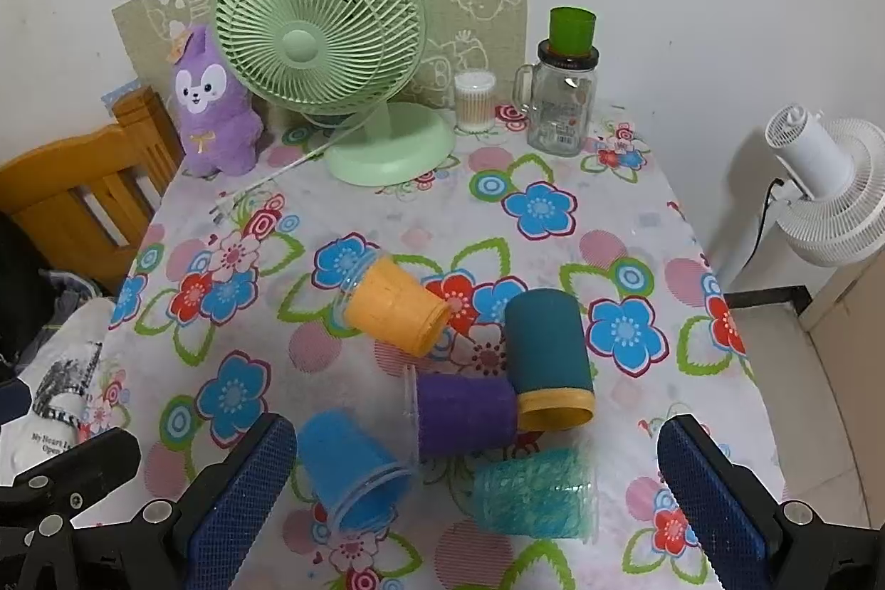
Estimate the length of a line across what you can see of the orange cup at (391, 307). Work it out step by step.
Real size ≈ 6.1 cm
Edges: (378, 340), (407, 273)
Size in the image = sqrt((407 - 378)^2 + (340 - 273)^2) = 73 px
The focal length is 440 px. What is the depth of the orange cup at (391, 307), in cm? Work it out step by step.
Distance from the camera = focal length * real size / size in the image = 440 * 6.1 / 73 = 36.8 cm
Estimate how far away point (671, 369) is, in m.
0.37
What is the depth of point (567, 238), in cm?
46.3
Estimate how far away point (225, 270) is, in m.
0.45
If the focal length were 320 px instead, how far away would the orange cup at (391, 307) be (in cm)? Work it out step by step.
Distance from the camera = focal length * real size / size in the image = 320 * 6.1 / 73 = 26.7 cm
